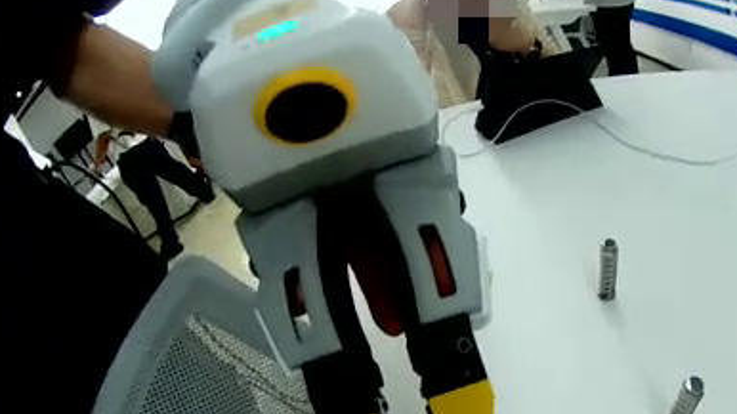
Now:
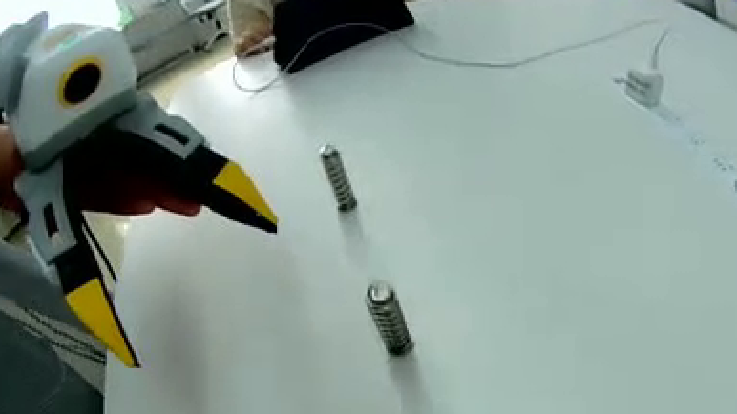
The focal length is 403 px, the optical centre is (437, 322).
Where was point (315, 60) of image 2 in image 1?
[519, 133]
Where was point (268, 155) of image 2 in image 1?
[502, 228]
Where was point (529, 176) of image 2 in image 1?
out of view
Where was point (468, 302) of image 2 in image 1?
[718, 394]
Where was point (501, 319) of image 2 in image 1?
out of view
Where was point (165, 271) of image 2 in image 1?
hidden
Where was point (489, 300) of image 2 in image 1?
[733, 393]
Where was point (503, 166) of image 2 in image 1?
[726, 270]
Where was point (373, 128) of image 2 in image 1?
[604, 217]
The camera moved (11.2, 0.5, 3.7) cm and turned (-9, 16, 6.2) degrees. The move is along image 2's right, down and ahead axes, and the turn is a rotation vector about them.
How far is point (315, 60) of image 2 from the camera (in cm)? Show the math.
Match in image 1: (519, 133)
Lens distortion: too large to triangulate
Depth ≈ 47.2 cm
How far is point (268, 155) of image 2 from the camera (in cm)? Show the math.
Match in image 1: (502, 228)
Lens distortion: too large to triangulate
Depth ≈ 35.7 cm
